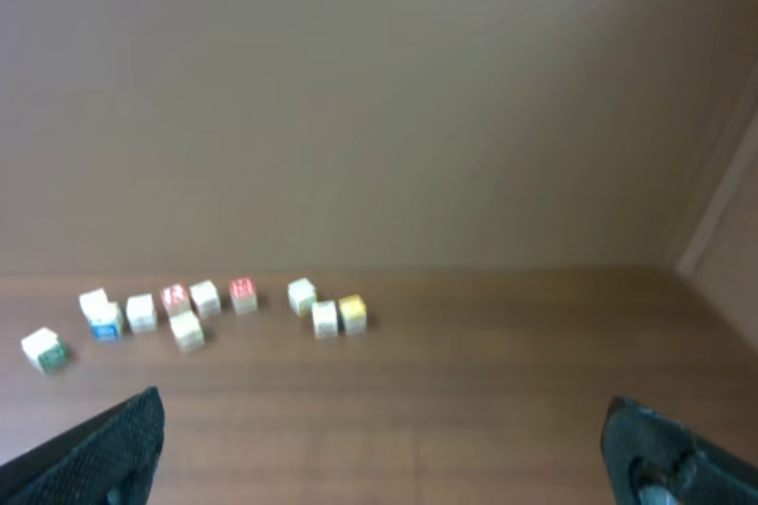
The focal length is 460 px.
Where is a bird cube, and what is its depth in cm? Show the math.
Position in the image: (42, 348)
Endpoints: (33, 332), (57, 368)
Apparent size = √((57 - 33)² + (368 - 332)²) = 43 px
Actual size ≈ 5.3 cm
Distance = focal length × actual size / apparent size = 460 × 5.3 / 43 = 56.7 cm
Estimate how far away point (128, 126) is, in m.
0.58
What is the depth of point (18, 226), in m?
0.65
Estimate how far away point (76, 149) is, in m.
0.59
